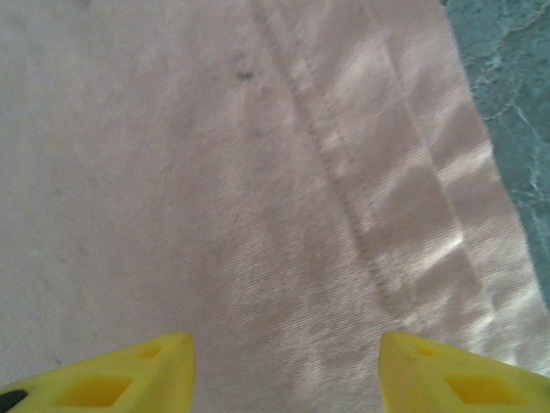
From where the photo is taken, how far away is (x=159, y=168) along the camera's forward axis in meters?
0.111

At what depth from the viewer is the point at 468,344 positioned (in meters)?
0.114

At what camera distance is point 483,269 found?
111 mm

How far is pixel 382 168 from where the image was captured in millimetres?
108

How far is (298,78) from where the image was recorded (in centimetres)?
10.6

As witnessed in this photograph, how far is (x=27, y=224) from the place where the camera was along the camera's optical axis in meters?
0.115

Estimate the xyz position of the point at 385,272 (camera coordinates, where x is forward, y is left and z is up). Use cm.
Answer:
(11.2, -3.3, -2.0)

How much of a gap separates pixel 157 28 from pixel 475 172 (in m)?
0.098

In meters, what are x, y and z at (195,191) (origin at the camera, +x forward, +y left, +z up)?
(0.112, 0.023, 0.004)

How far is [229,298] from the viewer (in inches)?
4.56

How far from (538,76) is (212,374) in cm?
12.9

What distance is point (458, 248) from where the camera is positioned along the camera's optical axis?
110 millimetres

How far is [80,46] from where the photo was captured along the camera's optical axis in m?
0.107

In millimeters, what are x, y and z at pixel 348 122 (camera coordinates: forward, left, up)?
(107, -21, 23)

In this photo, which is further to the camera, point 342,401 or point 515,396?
point 342,401

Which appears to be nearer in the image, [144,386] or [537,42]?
[144,386]

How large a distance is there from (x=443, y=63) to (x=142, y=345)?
104mm

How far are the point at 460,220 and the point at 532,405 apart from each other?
59 mm

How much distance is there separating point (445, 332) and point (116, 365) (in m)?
0.092

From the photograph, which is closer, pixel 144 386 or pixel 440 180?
pixel 144 386

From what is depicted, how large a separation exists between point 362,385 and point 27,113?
0.128m
